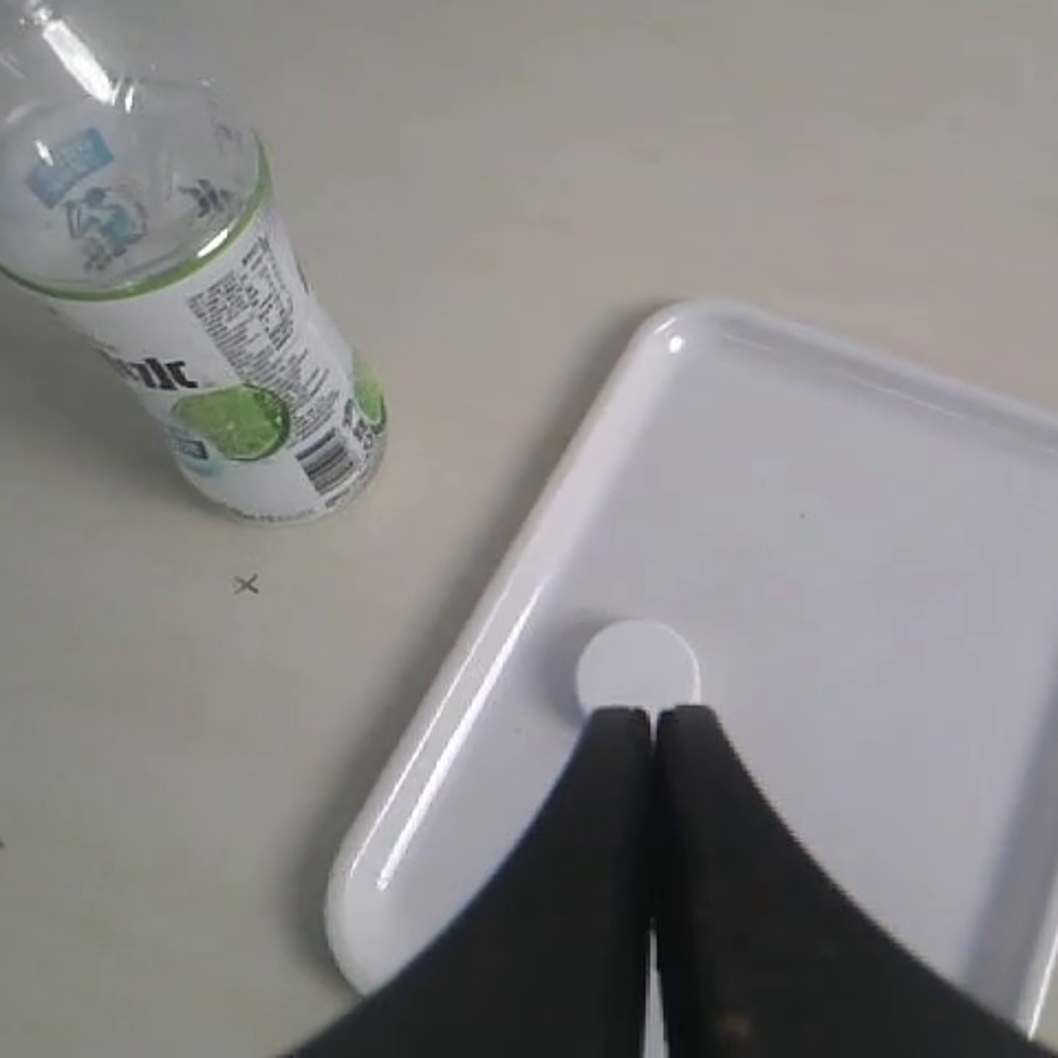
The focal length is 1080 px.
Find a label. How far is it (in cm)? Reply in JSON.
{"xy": [265, 406], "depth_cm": 32.4}
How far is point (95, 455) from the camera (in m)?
0.40
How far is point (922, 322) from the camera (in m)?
0.41
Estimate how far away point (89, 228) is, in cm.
25.0
